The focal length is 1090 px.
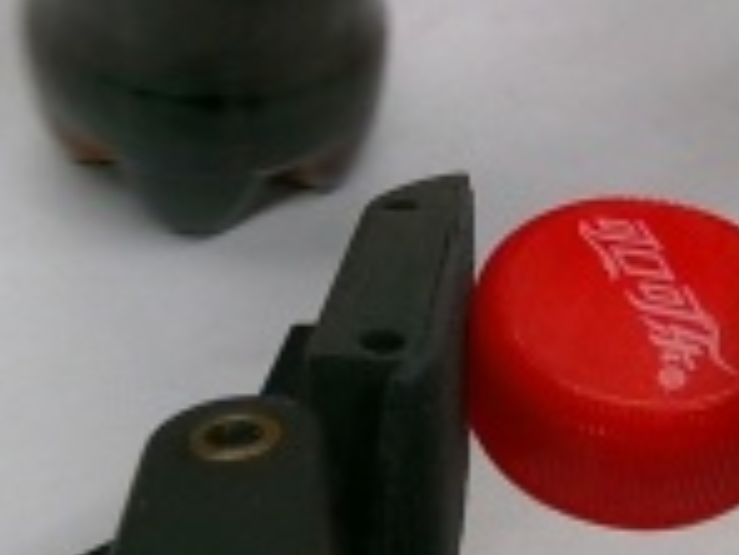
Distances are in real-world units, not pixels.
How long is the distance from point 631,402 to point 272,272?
117 mm

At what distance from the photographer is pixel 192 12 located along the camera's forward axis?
16.1 cm

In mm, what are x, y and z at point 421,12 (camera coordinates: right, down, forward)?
(13, -61, 249)

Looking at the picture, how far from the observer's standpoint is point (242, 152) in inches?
7.18

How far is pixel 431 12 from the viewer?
0.250 meters

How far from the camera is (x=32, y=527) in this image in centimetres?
16.3

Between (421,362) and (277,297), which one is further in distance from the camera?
(277,297)

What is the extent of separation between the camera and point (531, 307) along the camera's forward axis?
0.311 ft

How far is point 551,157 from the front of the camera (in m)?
0.223

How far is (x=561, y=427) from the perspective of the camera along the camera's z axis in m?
0.088

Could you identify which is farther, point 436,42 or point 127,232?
point 436,42

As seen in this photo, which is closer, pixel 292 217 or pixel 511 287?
pixel 511 287

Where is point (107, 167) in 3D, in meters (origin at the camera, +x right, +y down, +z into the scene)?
(-0.047, -0.020, 0.209)

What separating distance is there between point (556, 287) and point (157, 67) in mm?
93

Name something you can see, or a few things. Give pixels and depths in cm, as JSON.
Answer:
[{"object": "red bottle cap", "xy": [641, 362], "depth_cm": 8.9}]

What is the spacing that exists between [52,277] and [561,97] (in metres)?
0.110

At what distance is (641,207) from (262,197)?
4.46 inches

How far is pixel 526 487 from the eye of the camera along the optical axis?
9.4cm
